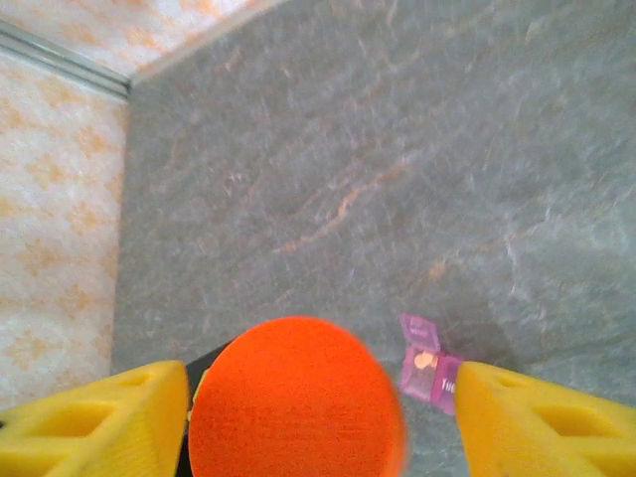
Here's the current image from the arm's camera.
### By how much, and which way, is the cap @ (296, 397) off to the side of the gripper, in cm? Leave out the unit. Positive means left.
0.6

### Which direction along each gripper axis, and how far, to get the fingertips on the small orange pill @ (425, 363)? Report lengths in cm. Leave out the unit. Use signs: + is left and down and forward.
-8.2, 15.4, 16.4

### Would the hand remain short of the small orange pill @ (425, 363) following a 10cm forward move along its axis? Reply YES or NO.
YES

